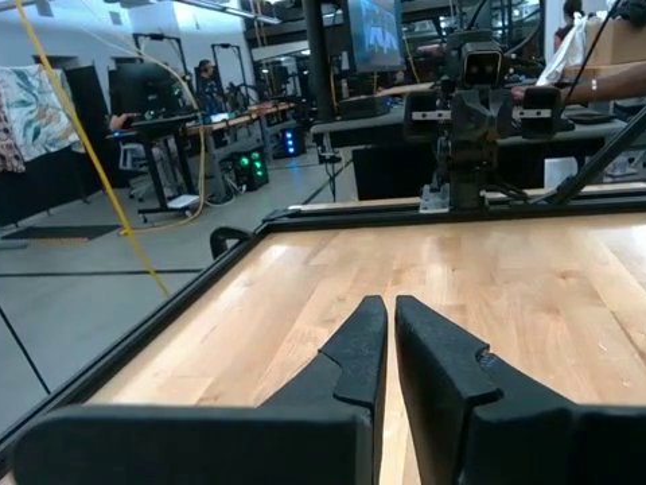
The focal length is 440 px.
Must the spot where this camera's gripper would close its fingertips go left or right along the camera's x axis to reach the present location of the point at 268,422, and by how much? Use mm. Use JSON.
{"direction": "left", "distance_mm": 22}

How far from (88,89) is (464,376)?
17.483ft

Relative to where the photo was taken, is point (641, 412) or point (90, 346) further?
point (90, 346)

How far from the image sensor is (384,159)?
1.568m

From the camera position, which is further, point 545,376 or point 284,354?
point 284,354

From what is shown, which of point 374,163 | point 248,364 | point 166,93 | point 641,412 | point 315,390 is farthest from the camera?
point 166,93

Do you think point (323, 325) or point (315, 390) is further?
point (323, 325)

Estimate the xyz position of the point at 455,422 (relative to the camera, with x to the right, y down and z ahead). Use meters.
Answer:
(0.021, 0.029, 0.068)

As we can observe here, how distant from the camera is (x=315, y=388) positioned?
6.3 cm

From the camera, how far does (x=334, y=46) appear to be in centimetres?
113.2

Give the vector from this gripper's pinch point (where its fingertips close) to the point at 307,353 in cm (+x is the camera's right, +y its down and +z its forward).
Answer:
(-3.3, 9.5, 34.6)

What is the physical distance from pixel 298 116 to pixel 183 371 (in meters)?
5.056

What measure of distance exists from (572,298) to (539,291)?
0.037m

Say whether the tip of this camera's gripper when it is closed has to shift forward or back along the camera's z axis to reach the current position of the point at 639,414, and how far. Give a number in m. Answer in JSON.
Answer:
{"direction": "back", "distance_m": 0.075}

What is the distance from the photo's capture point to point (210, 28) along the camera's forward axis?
517.4 cm

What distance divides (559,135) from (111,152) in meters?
4.764

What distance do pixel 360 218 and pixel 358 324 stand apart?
0.723 metres

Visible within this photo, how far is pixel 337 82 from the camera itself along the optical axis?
1.156 m

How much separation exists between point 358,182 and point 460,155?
3.148ft

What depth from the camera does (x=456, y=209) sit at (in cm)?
74.0

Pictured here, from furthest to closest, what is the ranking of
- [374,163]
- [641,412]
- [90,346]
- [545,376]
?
1. [90,346]
2. [374,163]
3. [545,376]
4. [641,412]

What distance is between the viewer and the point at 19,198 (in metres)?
4.662

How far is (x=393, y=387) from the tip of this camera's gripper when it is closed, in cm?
29.6

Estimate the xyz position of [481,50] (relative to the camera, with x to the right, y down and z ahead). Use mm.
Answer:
(201, -244, 540)

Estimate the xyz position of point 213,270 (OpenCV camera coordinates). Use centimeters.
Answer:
(-16.7, 4.3, 68.4)

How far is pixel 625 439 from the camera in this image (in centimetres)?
3.3

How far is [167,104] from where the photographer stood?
4132 mm
